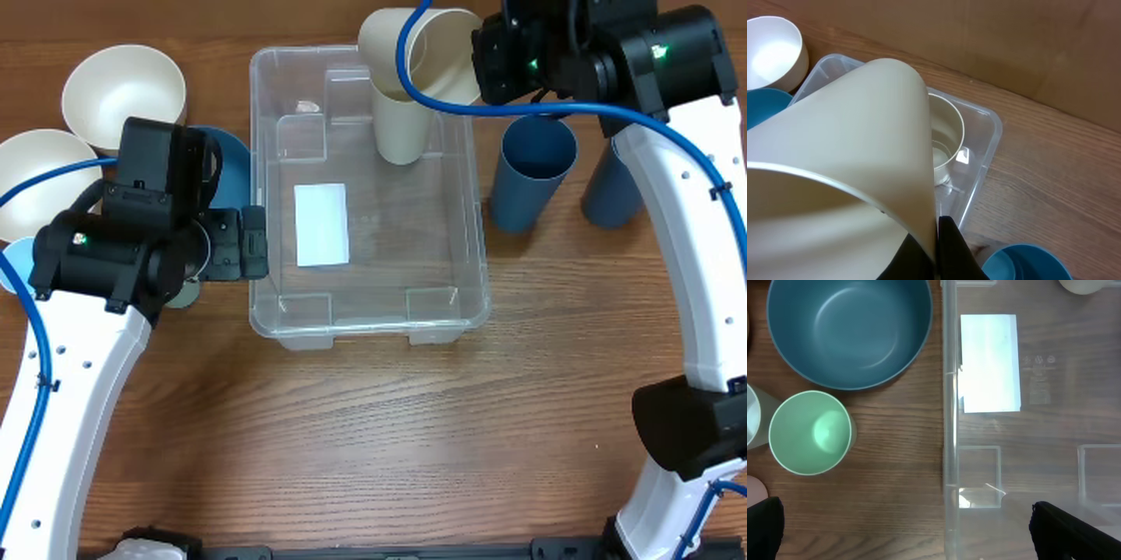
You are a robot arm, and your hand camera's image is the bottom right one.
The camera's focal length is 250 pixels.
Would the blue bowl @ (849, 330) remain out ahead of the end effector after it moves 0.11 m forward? yes
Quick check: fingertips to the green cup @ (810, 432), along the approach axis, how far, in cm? ~19.4 cm
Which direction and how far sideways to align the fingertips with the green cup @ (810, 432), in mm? 118 mm to the left
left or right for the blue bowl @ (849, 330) left
